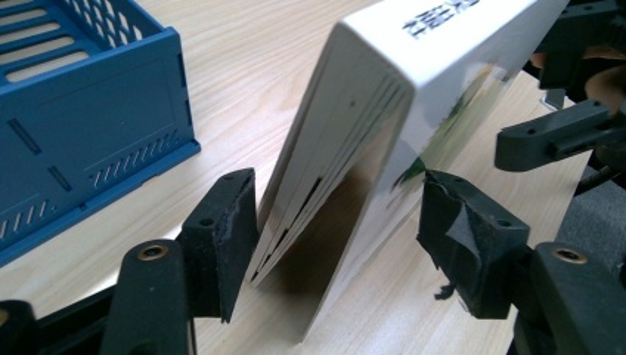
* **which farther the point at [254, 46] or the point at [408, 49]:** the point at [254, 46]
* **which farther the point at [220, 30] or the point at [266, 280]:** the point at [220, 30]
* **which farther the point at [570, 194] or the point at [80, 264]:** the point at [570, 194]
* **the point at [408, 49] ↔ the point at [80, 264] distance:** 0.211 metres
* **depth of the point at [468, 324]:** 0.211 metres
* **distance from the point at [570, 194] to the point at [468, 324]:** 0.183 metres
